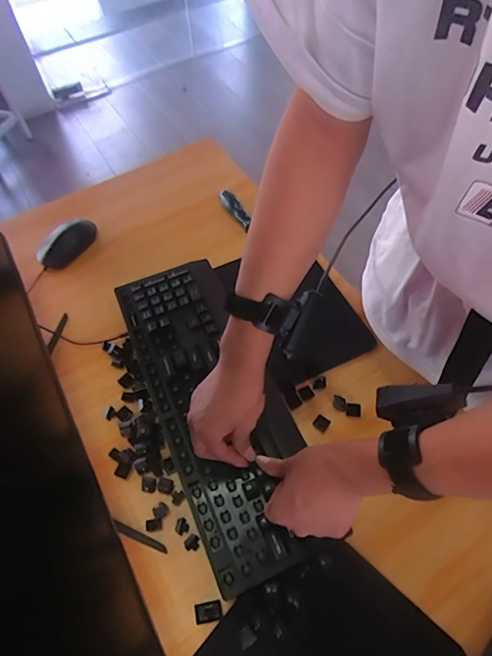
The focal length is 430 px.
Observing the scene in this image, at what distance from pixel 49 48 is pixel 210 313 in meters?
2.191

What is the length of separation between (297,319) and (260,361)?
0.192ft

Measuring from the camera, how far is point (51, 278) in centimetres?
68.9

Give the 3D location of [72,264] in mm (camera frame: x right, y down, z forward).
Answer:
(-283, -103, 706)

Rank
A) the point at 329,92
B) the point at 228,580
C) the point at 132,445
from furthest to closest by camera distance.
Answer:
the point at 132,445 → the point at 228,580 → the point at 329,92

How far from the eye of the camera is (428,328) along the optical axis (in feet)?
1.479

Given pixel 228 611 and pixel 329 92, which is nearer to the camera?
pixel 329 92

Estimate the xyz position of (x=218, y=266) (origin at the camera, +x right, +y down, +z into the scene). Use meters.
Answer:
(-0.045, -0.098, 0.693)

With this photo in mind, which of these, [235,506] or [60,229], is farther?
[60,229]

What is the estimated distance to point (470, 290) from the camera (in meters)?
0.304

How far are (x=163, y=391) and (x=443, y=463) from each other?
14.07 inches

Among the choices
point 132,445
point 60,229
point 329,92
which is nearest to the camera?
point 329,92

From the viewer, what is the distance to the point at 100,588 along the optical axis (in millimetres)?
472

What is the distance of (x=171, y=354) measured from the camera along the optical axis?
0.583 meters

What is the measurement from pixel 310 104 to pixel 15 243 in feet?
1.816

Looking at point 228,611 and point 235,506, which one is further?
point 235,506

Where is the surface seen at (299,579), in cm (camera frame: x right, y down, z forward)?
(5.5, 25.9, 44.6)

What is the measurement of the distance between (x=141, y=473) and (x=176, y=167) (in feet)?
1.875

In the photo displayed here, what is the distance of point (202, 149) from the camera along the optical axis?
2.790ft

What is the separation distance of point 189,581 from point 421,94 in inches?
19.11

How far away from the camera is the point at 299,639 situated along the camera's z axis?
42.1cm

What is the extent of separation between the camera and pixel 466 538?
1.551 ft

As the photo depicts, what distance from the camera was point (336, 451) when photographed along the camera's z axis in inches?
15.85
